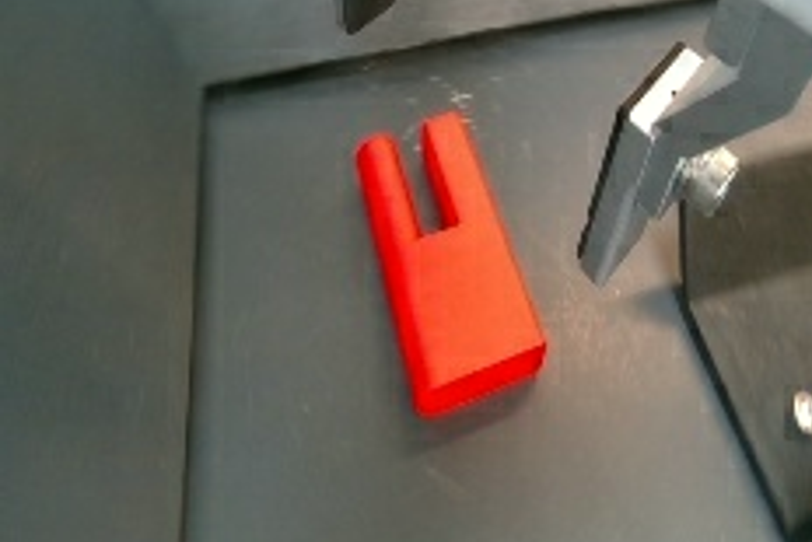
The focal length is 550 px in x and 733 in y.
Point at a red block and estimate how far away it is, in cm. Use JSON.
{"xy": [467, 326], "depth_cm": 21.1}
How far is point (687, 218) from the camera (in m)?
0.224
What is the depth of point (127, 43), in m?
0.258
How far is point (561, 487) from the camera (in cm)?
20.1
